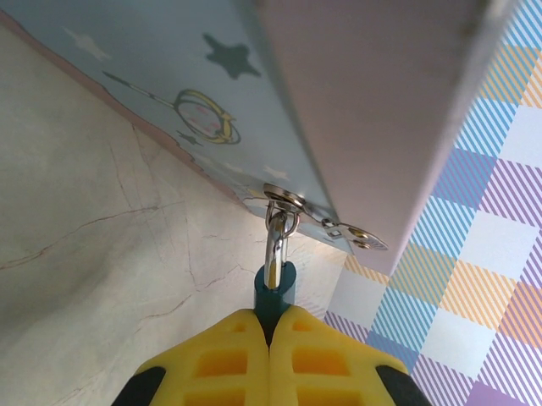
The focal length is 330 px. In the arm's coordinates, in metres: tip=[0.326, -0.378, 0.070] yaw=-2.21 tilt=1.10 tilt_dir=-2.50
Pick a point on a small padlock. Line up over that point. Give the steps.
Small padlock: at (274, 291)
Spot straight below the gripper: (137, 265)
Offset right in the image ≈ 0.006 m
Offset up in the image ≈ 0.011 m, after correcting for the viewing angle (in raw pixels, the point is below the landing spot)
Image right, in the arm's axes = (cos(yaw), sin(yaw)) = (cos(-2.21), sin(-2.21)) = (-0.597, -0.803)
Image up, in the arm's axes = (-sin(yaw), cos(yaw)) = (0.803, -0.597)
Move = offset right × image right + offset up × image up = 0.006 × (-0.597, -0.803) + 0.011 × (0.803, -0.597) = (0.005, -0.011) m
Goal = tip + move = (0.326, -0.378) + (0.005, -0.011) = (0.331, -0.389) m
Length of the move = √(0.005² + (-0.011)²) = 0.012 m
Lined up before the move (within 0.02 m)? 0.012 < 0.02, so yes
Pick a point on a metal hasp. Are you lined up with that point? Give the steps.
Metal hasp: at (327, 222)
Spot straight below the gripper: (137, 265)
Offset right in the image ≈ 0.035 m
Offset up in the image ≈ 0.013 m
Image right, in the arm's axes = (cos(yaw), sin(yaw)) = (cos(-2.21), sin(-2.21)) = (-0.597, -0.803)
Image up, in the arm's axes = (-sin(yaw), cos(yaw)) = (0.803, -0.597)
Move = offset right × image right + offset up × image up = 0.035 × (-0.597, -0.803) + 0.013 × (0.803, -0.597) = (-0.010, -0.036) m
Goal = tip + move = (0.326, -0.378) + (-0.010, -0.036) = (0.316, -0.414) m
Length of the move = √((-0.010)² + (-0.036)²) = 0.037 m
Lined up (within 0.02 m)? 0.037 ≥ 0.02, so no
